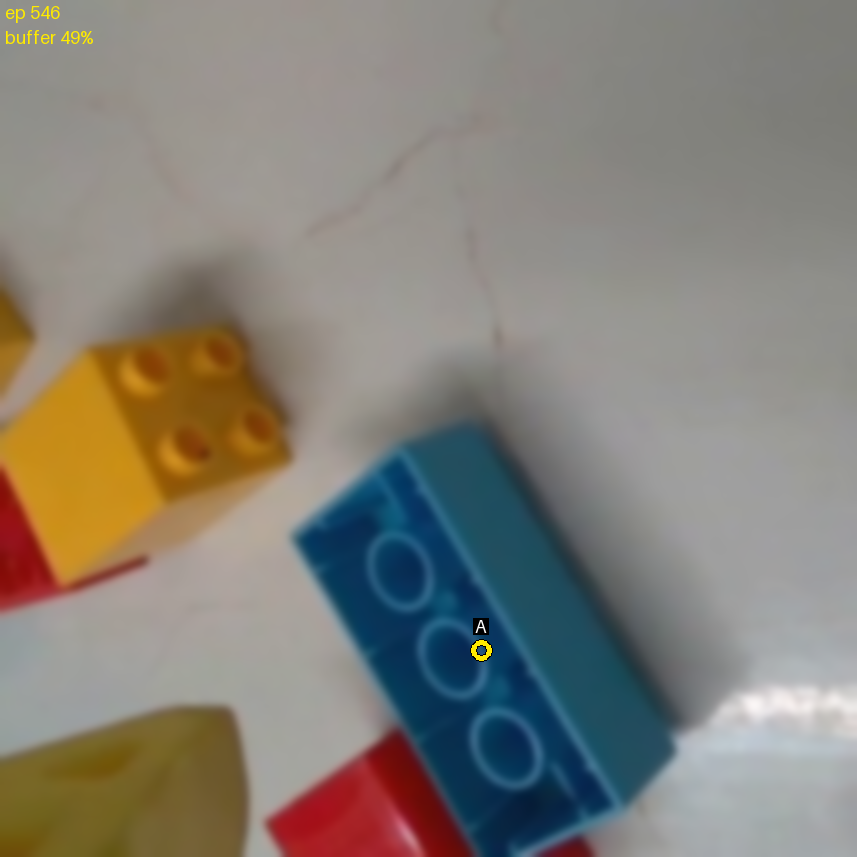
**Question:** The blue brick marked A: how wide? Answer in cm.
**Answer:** 3.8

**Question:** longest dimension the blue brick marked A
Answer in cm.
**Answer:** 6.3

